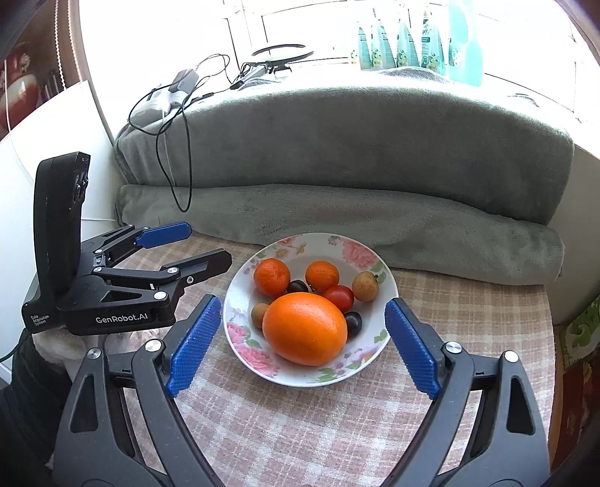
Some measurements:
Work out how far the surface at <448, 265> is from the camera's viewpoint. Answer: 22.8 centimetres
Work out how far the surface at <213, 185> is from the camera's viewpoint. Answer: 35.9 centimetres
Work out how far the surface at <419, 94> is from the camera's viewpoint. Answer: 17.4 centimetres
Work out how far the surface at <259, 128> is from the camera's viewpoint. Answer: 26.2 centimetres
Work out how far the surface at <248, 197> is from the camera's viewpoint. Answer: 31.2 centimetres
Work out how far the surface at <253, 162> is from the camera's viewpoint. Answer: 30.3 centimetres
